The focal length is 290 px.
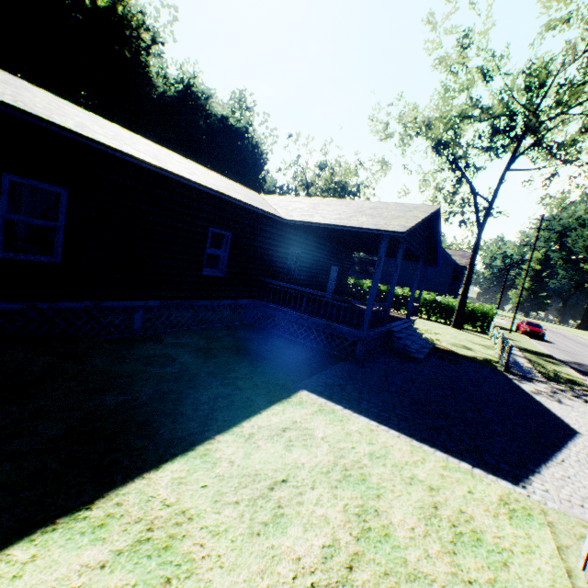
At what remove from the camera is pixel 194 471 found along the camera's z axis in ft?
12.8

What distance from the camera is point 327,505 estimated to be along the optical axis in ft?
12.4

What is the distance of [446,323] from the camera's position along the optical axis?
2828 cm

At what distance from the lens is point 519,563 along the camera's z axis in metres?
3.48

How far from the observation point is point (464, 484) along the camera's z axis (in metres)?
4.73

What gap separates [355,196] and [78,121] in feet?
176

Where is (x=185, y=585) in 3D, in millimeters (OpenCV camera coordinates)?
(-960, 2572, 2592)

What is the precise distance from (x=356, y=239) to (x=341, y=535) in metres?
11.2

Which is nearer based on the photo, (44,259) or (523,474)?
(523,474)

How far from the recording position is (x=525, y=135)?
20.6 metres

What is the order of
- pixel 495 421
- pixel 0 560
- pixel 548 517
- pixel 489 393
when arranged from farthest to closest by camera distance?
pixel 489 393 > pixel 495 421 > pixel 548 517 > pixel 0 560

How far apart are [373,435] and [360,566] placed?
2.75 metres

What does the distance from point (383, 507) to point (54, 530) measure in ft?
12.2

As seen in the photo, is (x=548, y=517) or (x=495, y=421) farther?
(x=495, y=421)

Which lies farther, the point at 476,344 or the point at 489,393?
the point at 476,344

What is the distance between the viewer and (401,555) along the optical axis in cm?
329

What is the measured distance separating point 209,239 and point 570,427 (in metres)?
11.8

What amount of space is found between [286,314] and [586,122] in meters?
24.1

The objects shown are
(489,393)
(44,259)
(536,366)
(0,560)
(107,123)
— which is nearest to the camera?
(0,560)

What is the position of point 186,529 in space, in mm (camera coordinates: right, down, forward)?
(-1128, 2483, 3098)

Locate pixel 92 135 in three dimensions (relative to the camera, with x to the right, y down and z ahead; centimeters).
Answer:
(-387, -304, 564)

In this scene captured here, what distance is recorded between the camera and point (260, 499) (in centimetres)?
367

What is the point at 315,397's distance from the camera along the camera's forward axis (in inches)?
268
